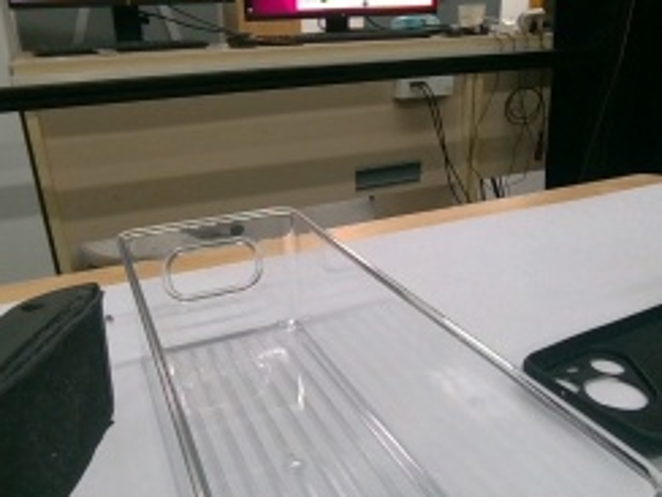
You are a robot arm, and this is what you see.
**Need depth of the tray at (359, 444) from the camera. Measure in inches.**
10.1 inches

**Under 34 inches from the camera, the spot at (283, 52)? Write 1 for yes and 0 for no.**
0

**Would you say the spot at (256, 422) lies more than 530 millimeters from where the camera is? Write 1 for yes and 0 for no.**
0

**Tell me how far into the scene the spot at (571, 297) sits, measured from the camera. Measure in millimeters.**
387 millimeters

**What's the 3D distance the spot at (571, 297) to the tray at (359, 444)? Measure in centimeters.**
20.3 centimeters

